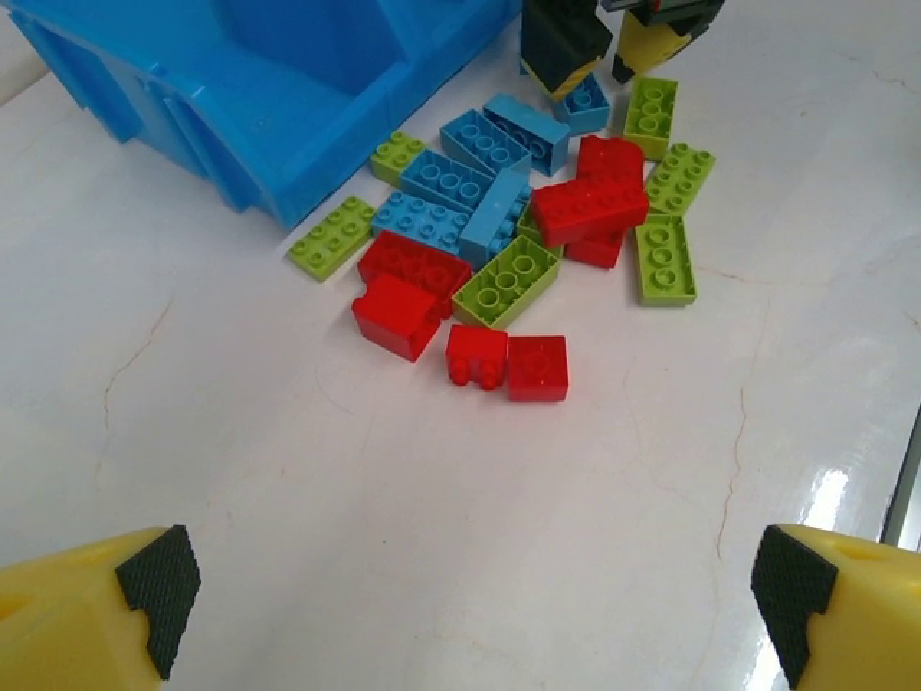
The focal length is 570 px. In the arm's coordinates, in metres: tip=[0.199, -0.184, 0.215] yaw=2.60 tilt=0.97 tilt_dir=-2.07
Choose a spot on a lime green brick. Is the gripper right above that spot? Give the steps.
Lime green brick: pixel (523, 269)
Going straight down, the gripper lands at: (496, 630)
Error right in the picture ≈ 0.024 m
Error up in the picture ≈ 0.200 m
Picture right, in the arm's axes = (cos(yaw), sin(yaw)) = (cos(2.60), sin(2.60)) = (-0.857, 0.516)
Picture up, in the arm's axes = (-sin(yaw), cos(yaw)) = (-0.516, -0.857)
Move = error right × picture right + error up × picture up = 0.024 × (-0.857, 0.516) + 0.200 × (-0.516, -0.857) = (-0.124, -0.159) m
New position = tip + move = (0.199, -0.184) + (-0.124, -0.159) = (0.075, -0.343) m
Length of the move = √((-0.124)² + (-0.159)²) = 0.202 m
Lined up (within 0.02 m)? 0.202 ≥ 0.02, so no
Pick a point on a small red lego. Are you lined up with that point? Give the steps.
Small red lego: pixel (478, 349)
Going straight down, the gripper lands at: (496, 630)
Error right in the picture ≈ -0.004 m
Error up in the picture ≈ 0.135 m
Picture right, in the arm's axes = (cos(yaw), sin(yaw)) = (cos(2.60), sin(2.60)) = (-0.857, 0.516)
Picture up, in the arm's axes = (-sin(yaw), cos(yaw)) = (-0.516, -0.857)
Move = error right × picture right + error up × picture up = -0.004 × (-0.857, 0.516) + 0.135 × (-0.516, -0.857) = (-0.066, -0.118) m
New position = tip + move = (0.199, -0.184) + (-0.066, -0.118) = (0.133, -0.302) m
Length of the move = √((-0.066)² + (-0.118)²) = 0.135 m
Lined up (within 0.02 m)? 0.135 ≥ 0.02, so no
